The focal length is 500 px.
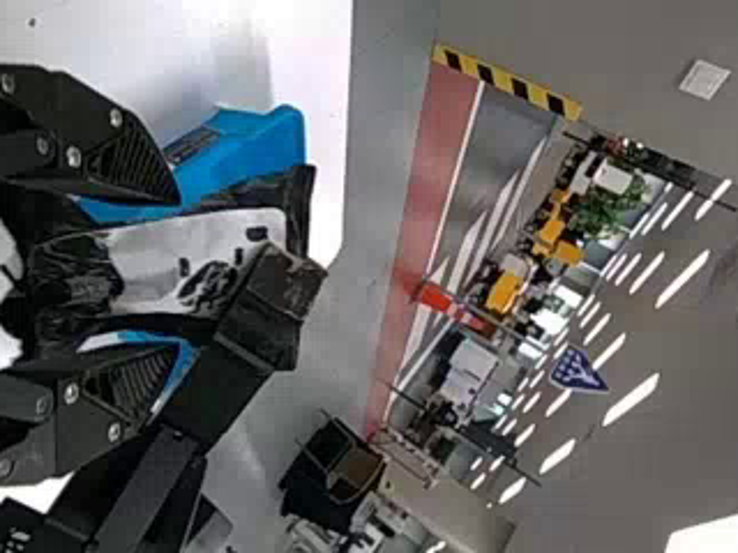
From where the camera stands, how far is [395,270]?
13.420 ft

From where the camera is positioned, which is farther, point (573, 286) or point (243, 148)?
point (573, 286)

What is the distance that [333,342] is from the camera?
12.418ft

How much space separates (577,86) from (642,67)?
0.856 feet

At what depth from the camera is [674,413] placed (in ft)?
14.826

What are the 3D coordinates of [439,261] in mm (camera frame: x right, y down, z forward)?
(707, -154, 5144)

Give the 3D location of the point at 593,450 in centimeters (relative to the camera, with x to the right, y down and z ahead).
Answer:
(238.7, 185.9, 544.6)

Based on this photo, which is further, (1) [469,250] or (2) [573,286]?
(2) [573,286]

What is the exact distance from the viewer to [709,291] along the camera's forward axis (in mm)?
5525

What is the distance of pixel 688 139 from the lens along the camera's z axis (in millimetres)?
2153

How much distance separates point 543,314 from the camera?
9097 mm

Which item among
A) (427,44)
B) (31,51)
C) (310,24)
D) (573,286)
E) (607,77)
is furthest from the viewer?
(573,286)

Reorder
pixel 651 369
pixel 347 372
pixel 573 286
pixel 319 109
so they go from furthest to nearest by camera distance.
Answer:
pixel 573 286, pixel 651 369, pixel 347 372, pixel 319 109

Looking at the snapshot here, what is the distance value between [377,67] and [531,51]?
2.320 feet

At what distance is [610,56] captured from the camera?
6.946 feet

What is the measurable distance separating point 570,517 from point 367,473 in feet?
6.965

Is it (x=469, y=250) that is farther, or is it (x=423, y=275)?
(x=469, y=250)

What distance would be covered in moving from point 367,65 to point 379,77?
0.461 feet

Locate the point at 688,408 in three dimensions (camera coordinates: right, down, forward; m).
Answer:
(2.699, 1.126, 4.367)

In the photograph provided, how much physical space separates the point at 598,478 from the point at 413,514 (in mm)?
2356

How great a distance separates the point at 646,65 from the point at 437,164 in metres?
1.645

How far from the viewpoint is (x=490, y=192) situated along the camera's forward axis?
17.456ft

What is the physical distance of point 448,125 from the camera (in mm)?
3324
